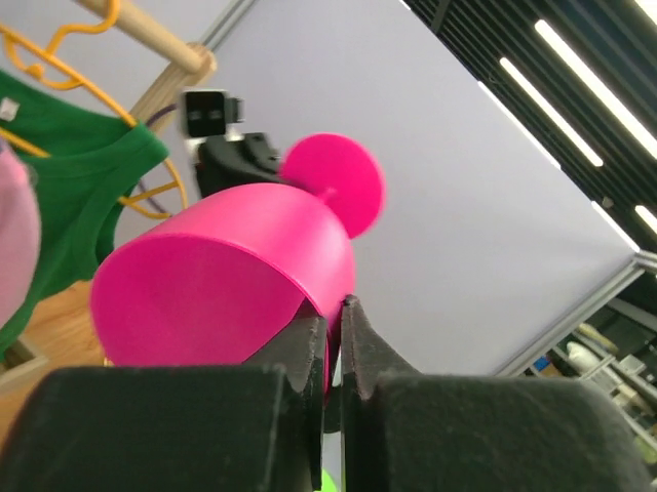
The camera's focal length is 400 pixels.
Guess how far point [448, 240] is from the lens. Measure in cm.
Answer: I'd say 92.0 cm.
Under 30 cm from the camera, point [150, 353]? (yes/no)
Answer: yes
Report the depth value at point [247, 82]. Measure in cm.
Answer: Roughly 89.7 cm from the viewpoint.
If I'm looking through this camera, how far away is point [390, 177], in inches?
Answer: About 35.6 in.
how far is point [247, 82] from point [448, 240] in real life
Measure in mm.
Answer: ~577 mm
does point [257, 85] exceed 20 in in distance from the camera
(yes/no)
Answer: yes
